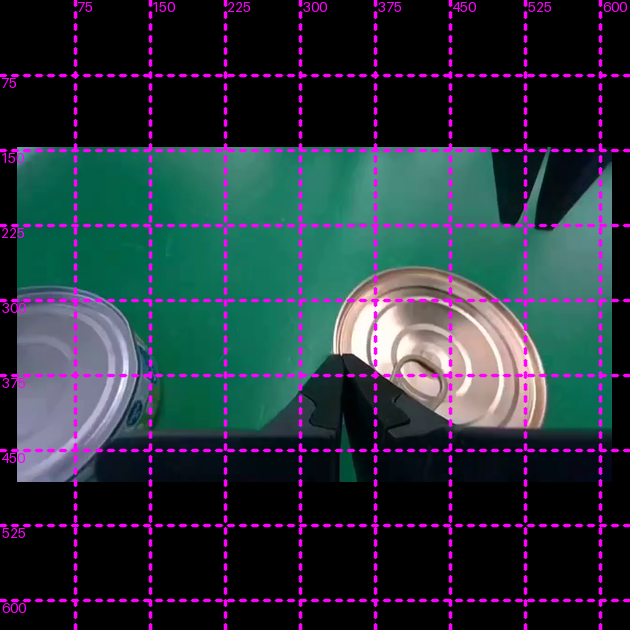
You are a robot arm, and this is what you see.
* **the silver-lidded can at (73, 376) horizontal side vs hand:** Left.
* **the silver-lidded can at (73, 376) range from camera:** 10.5 cm.
